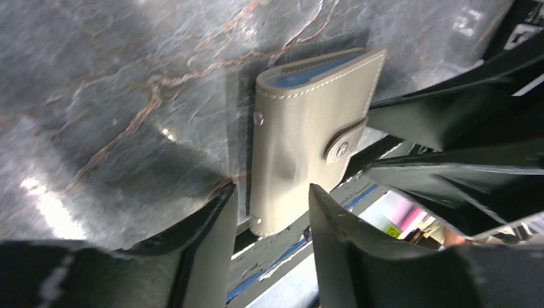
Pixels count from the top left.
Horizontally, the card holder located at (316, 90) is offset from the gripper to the right.
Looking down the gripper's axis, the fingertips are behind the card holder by 1.2 cm.
